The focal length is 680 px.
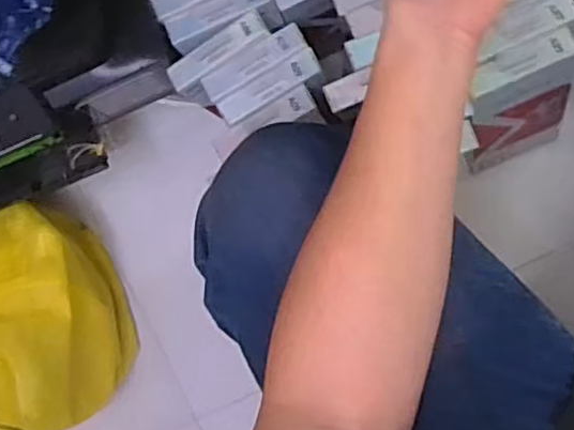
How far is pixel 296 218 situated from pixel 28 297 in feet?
1.206

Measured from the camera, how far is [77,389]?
29.29 inches

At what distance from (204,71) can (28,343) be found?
332 mm

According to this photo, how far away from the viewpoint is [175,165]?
860 millimetres

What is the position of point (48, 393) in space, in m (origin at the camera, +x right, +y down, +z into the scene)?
(-0.244, 0.182, 0.699)

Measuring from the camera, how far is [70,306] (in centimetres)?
72.0

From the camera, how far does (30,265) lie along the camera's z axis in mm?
711

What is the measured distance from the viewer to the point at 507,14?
0.598m

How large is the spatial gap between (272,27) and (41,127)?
0.236 meters

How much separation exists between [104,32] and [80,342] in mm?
334

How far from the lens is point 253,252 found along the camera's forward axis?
0.489 m

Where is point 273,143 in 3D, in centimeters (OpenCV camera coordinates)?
(-1.0, -5.2, 49.1)

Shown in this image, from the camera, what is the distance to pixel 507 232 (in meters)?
0.737

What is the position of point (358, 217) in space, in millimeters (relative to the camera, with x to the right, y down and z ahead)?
(42, 1, 401)

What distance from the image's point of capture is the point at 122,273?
0.871 m

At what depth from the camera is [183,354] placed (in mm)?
915
